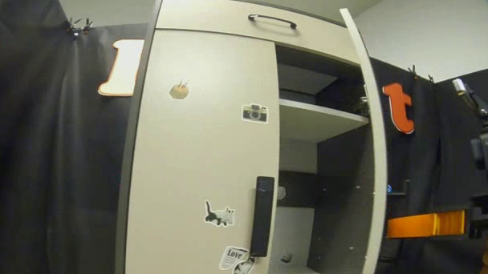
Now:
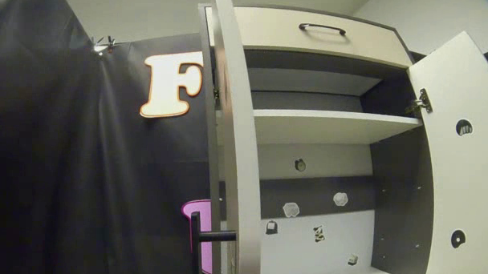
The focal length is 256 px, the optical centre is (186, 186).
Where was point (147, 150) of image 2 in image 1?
[99, 126]
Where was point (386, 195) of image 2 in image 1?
[326, 194]
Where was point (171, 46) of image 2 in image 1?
[140, 33]
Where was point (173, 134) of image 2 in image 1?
[126, 114]
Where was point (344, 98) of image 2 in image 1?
[299, 95]
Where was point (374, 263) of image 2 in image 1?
[309, 262]
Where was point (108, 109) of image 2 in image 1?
[71, 84]
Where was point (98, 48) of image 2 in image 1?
[74, 28]
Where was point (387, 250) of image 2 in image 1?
[322, 250]
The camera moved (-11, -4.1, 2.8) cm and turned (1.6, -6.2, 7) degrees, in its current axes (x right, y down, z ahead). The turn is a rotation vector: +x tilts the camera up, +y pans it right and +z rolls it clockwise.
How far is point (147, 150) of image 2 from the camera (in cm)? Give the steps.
Match in image 1: (99, 126)
Lens distortion: too large to triangulate
Estimated depth ≈ 89.5 cm
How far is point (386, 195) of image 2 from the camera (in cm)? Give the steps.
Match in image 1: (326, 194)
Lens distortion: too large to triangulate
Estimated depth ≈ 58.2 cm
